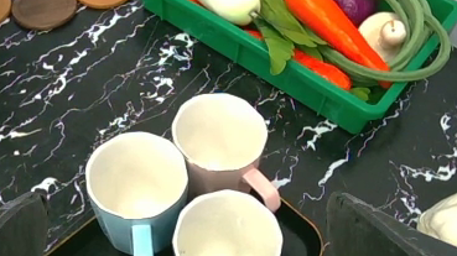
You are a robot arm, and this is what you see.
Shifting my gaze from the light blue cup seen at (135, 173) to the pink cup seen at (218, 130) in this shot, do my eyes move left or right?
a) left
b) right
b) right

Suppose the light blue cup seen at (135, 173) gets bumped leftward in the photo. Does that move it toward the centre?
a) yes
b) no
b) no

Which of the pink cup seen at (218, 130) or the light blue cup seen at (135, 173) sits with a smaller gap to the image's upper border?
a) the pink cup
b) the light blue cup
a) the pink cup

